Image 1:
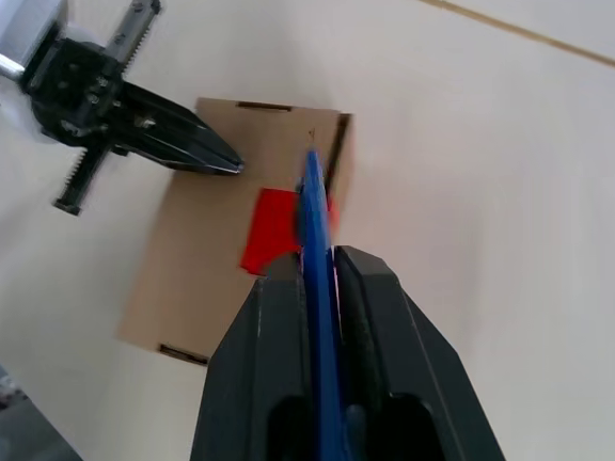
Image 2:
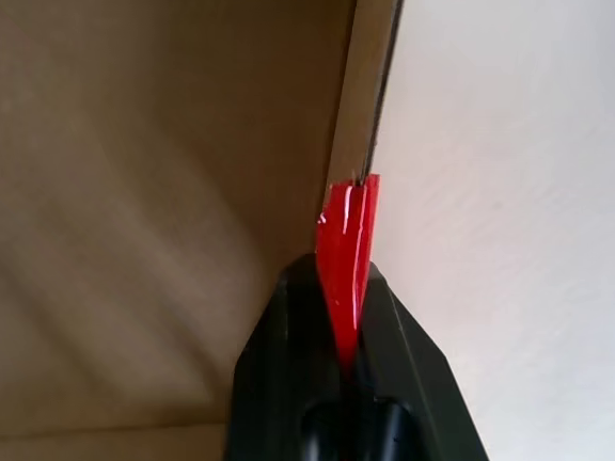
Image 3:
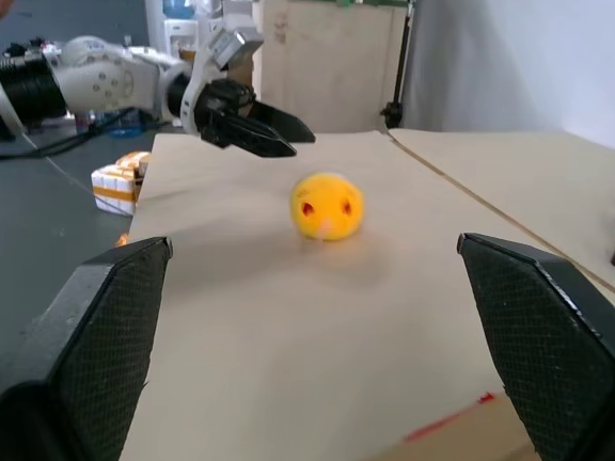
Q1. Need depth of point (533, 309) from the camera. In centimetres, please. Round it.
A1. 7 cm

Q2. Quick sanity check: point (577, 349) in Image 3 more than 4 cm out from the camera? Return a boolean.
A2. true

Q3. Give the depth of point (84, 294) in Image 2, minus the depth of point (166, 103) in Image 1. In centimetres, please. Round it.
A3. -9 cm

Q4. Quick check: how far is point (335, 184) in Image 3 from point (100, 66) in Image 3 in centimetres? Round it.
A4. 23 cm

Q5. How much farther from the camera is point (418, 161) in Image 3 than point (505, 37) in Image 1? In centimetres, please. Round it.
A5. 37 cm

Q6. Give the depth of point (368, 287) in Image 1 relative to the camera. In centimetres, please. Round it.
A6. 7 cm

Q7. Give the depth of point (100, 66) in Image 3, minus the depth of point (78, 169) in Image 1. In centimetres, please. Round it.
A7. 14 cm

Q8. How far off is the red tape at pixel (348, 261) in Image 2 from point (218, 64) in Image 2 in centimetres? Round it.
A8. 7 cm

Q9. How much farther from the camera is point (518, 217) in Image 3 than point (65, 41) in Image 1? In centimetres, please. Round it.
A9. 30 cm

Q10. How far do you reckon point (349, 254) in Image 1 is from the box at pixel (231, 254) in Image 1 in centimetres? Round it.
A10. 13 cm

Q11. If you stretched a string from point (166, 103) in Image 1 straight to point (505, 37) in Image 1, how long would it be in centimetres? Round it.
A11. 23 cm

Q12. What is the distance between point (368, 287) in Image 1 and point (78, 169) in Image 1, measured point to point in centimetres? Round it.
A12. 20 cm

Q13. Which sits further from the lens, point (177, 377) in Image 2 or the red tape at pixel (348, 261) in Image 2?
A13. point (177, 377) in Image 2

